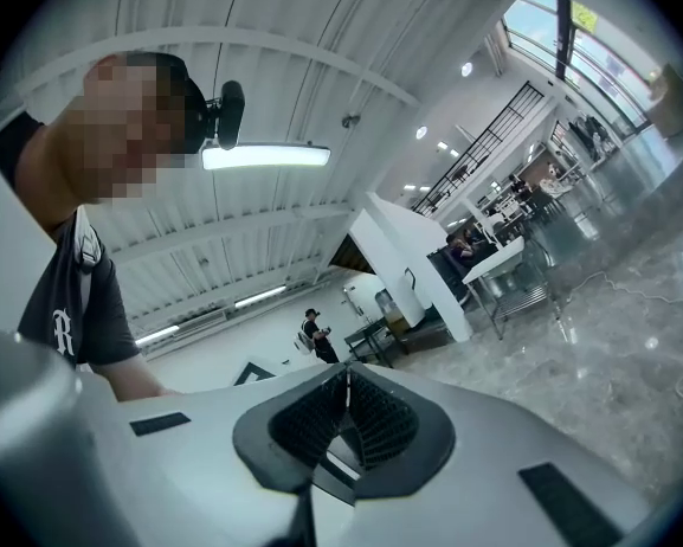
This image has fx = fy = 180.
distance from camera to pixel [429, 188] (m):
6.7
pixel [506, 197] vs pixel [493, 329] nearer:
pixel [493, 329]
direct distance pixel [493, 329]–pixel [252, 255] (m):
3.8
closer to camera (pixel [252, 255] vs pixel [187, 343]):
pixel [252, 255]
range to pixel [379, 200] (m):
2.6
